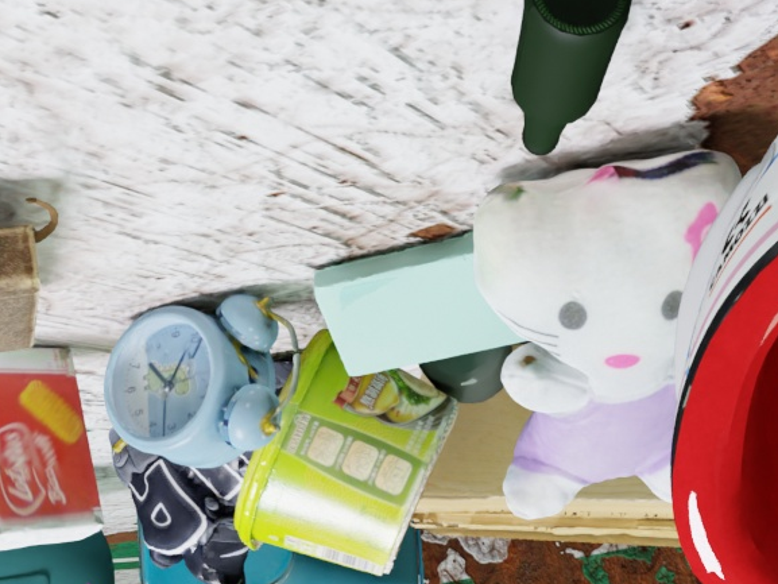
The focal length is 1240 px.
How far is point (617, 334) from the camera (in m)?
0.57
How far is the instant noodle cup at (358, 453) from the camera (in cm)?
75.7
